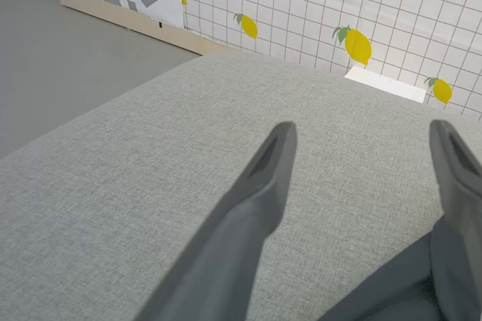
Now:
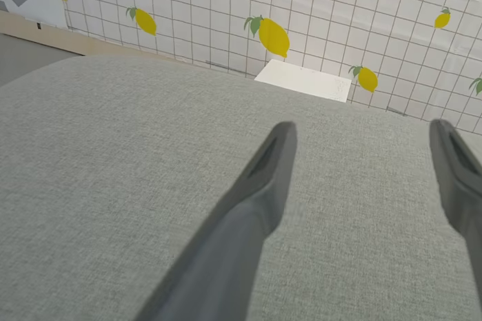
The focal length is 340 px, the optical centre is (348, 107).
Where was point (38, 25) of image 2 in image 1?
[160, 24]
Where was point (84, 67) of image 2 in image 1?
[228, 60]
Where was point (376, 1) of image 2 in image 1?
[458, 17]
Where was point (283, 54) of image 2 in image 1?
[364, 61]
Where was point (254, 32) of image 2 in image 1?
[340, 40]
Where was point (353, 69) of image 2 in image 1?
[429, 80]
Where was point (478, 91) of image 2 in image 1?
out of view
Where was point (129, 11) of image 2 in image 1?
[237, 16]
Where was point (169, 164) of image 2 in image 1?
[303, 136]
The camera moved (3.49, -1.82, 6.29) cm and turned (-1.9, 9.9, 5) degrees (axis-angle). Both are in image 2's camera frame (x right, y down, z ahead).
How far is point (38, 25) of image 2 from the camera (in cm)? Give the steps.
Match in image 1: (160, 24)
Lens distortion: too large to triangulate
Depth by eye ≈ 88.8 cm
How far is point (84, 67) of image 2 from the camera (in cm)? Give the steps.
Match in image 1: (228, 60)
Lens distortion: too large to triangulate
Depth by eye ≈ 33.6 cm
